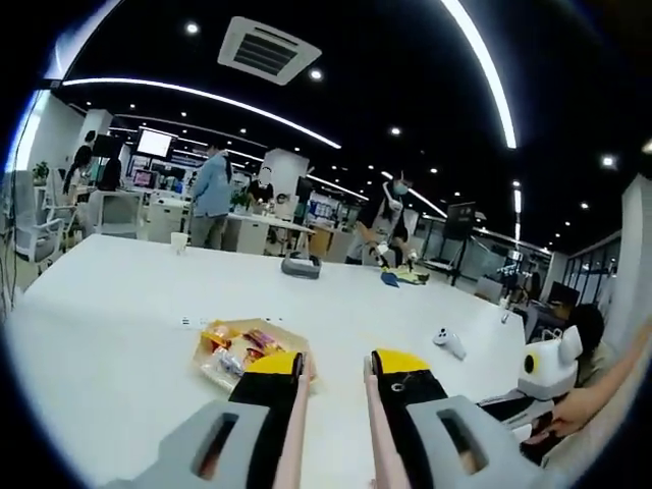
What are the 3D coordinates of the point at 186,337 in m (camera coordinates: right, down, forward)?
(-0.269, 0.160, 0.307)

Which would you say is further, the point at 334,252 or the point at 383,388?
the point at 334,252

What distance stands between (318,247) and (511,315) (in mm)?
4040

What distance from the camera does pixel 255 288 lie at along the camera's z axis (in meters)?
0.63

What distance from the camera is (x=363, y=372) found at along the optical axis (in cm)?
37.5

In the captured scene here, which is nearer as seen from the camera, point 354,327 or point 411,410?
point 411,410

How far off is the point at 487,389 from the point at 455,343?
0.619ft

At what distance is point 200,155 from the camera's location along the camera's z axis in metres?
4.62

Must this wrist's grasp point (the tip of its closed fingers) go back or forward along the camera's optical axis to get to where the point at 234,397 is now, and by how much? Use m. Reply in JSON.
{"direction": "back", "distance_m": 0.064}

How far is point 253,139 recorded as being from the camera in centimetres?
481.8

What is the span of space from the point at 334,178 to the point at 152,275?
17.996 ft

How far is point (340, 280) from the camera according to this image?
1000 mm

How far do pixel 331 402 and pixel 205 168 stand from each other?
2.10 meters

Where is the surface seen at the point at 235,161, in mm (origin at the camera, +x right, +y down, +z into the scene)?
(-2683, -2487, 5180)

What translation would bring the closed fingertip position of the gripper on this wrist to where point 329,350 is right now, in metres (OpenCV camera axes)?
(-0.004, 0.163, 0.303)

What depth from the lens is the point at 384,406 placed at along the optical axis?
2.28 inches

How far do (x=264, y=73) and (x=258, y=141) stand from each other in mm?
3492

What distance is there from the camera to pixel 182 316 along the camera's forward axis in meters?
0.36

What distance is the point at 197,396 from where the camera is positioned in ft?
0.66

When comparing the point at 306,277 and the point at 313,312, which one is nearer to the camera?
the point at 313,312

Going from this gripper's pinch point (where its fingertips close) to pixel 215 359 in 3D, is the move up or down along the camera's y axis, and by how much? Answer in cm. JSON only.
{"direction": "down", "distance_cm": 11.0}

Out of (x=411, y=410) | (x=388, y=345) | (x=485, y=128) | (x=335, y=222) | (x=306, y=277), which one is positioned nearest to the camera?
(x=411, y=410)

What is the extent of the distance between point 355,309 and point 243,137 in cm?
557.7

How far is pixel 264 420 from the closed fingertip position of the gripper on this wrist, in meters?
0.08

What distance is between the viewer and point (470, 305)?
45.25 inches

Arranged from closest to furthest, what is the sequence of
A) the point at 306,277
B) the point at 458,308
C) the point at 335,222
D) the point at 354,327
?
the point at 354,327
the point at 306,277
the point at 458,308
the point at 335,222

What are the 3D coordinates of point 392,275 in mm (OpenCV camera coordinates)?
(394, 160, 1367)
